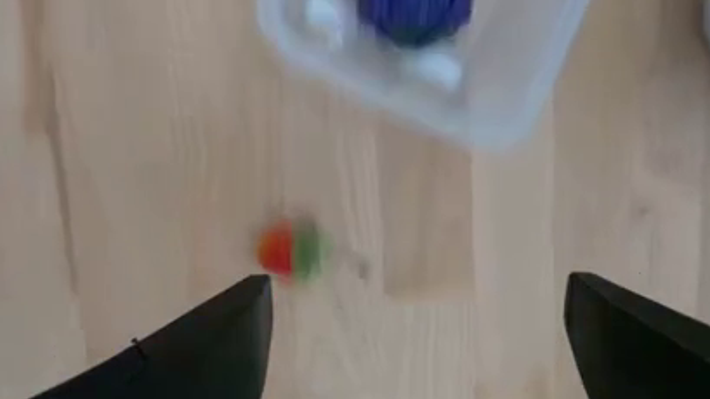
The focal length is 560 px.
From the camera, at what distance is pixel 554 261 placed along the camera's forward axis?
11.84 inches

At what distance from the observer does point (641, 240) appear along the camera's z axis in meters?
0.311

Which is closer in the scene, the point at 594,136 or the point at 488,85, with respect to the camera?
the point at 488,85

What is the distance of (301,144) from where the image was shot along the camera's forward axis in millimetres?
264

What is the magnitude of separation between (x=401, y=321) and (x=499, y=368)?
0.063 metres

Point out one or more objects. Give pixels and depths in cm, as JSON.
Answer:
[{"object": "small strawberry", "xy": [289, 252], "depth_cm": 25.6}]

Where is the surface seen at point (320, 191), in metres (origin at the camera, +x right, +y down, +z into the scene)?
(-0.016, -0.004, 0.269)

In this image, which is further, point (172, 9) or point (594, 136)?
point (594, 136)

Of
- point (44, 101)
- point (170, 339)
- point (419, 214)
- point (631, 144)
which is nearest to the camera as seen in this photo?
point (170, 339)

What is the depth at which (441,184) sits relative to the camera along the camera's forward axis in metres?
0.281

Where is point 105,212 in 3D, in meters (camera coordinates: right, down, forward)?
(-0.111, 0.006, 0.249)

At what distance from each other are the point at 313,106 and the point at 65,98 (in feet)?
0.350

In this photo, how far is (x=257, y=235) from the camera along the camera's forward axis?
0.870 ft

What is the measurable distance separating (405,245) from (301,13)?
122 mm

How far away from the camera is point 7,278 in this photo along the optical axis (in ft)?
0.800

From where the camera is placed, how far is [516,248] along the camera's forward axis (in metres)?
0.295

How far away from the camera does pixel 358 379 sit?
0.937ft

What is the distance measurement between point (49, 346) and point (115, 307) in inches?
1.29
